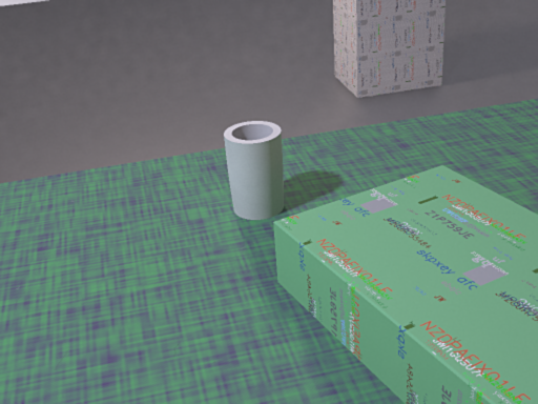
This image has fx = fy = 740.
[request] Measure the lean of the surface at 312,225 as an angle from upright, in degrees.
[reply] 90
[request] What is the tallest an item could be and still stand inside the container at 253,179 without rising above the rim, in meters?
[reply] 0.041
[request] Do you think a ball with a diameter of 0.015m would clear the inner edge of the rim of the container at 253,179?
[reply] yes
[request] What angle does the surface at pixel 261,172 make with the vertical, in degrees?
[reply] 1
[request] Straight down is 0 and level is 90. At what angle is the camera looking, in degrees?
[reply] 62
